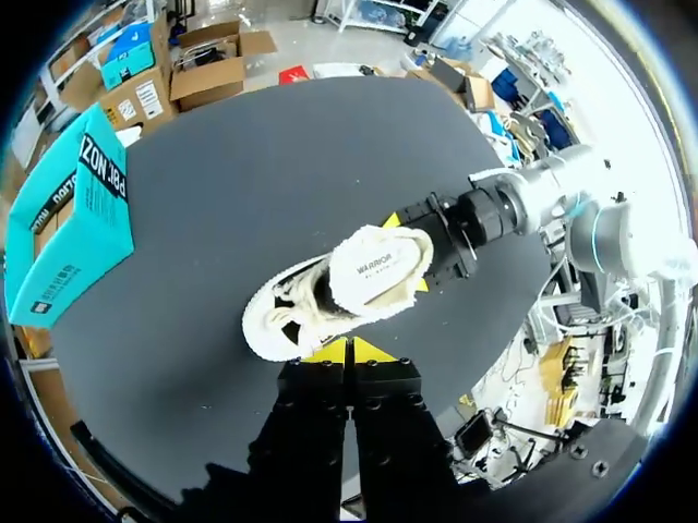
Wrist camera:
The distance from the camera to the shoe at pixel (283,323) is 21.2cm.
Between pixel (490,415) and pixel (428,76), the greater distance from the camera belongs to pixel (490,415).
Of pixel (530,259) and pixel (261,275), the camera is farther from pixel (530,259).
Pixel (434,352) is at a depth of 31.8cm.
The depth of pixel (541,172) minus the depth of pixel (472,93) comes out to -65.4cm.
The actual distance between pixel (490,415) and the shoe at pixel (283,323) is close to 181.0cm.
